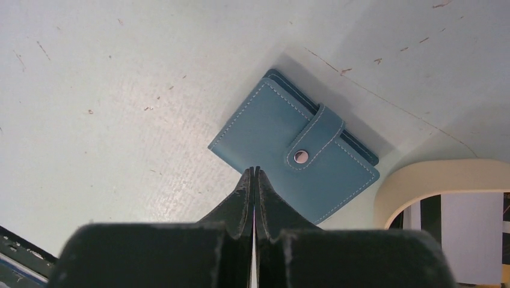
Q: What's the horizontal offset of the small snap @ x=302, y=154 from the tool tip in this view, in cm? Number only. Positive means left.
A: -3.2
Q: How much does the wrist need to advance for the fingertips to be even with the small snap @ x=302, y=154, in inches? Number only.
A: 0.9
